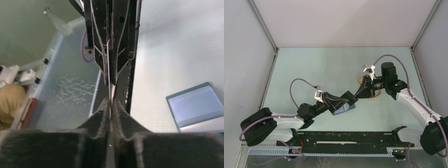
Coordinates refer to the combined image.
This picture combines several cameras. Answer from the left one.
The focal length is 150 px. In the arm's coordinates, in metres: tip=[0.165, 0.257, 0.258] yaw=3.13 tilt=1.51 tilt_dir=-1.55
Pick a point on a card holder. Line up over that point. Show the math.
Card holder: at (204, 109)
Going straight down, the gripper lands at: (165, 148)
Offset right in the picture ≈ 0.097 m
Offset up in the picture ≈ 0.065 m
Picture right, in the arm's axes = (cos(yaw), sin(yaw)) = (cos(3.13), sin(3.13)) = (-1.000, 0.012)
Picture up, in the arm's axes = (-sin(yaw), cos(yaw)) = (-0.012, -1.000)
Move = offset right × picture right + offset up × picture up = 0.097 × (-1.000, 0.012) + 0.065 × (-0.012, -1.000) = (-0.098, -0.064) m
New position = tip + move = (0.165, 0.257) + (-0.098, -0.064) = (0.067, 0.193) m
Length of the move = √((-0.098)² + (-0.064)²) = 0.117 m
Lined up to begin with (within 0.02 m)? 0.117 ≥ 0.02, so no
